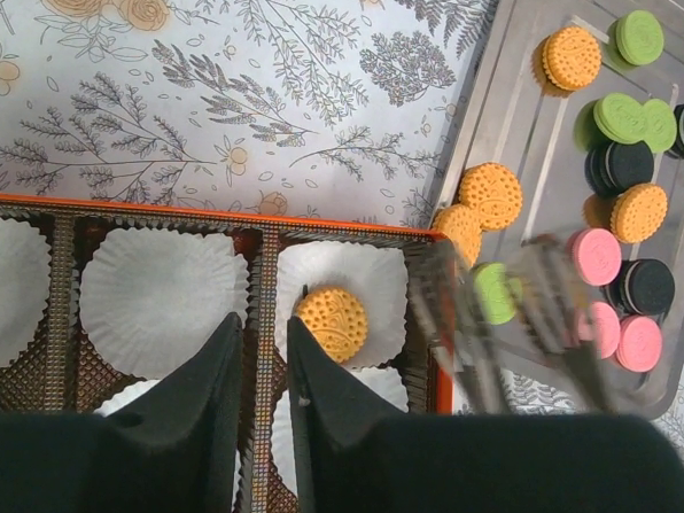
Suppose the orange cookie at column 640, row 204 gets nudged to the right in the picture; would it end up more centred?
no
Which side of the frame, left or right, is free of the pink cookie at column 640, row 336?
left
Which half of the photo could you skip when looking for the pink cookie at column 640, row 336, right or left?
left
